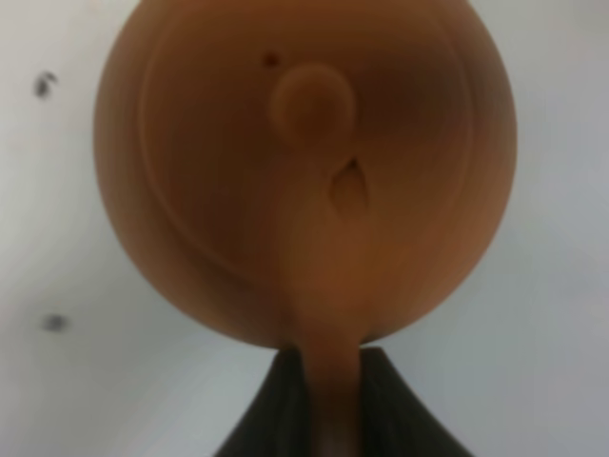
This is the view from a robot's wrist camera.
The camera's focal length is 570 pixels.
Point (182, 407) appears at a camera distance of 0.297 meters.
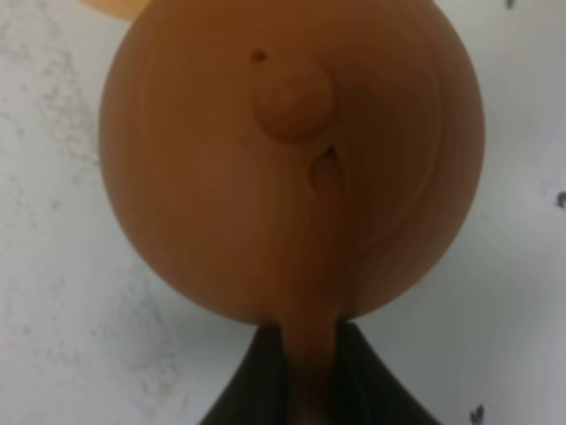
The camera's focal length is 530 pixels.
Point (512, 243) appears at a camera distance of 0.250 meters.
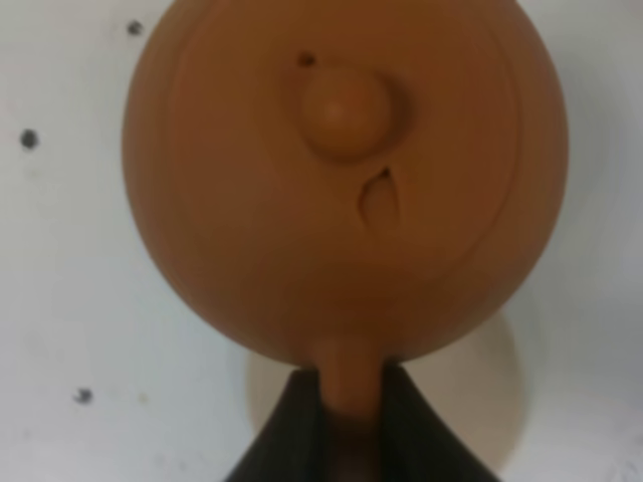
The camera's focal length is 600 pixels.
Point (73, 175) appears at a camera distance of 0.282 meters.
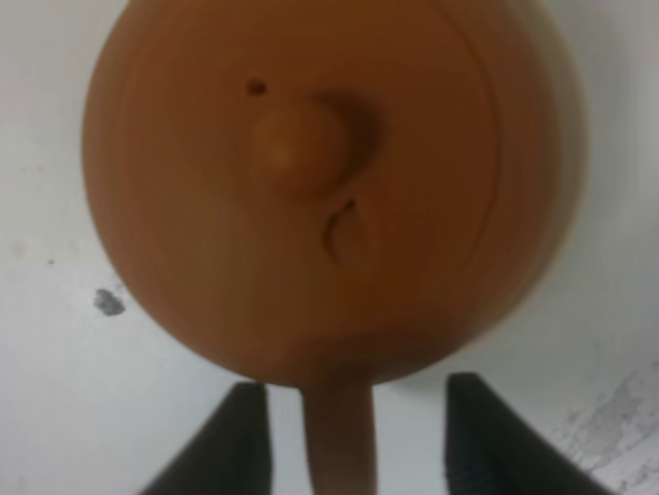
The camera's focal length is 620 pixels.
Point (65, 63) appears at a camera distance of 0.165 meters.
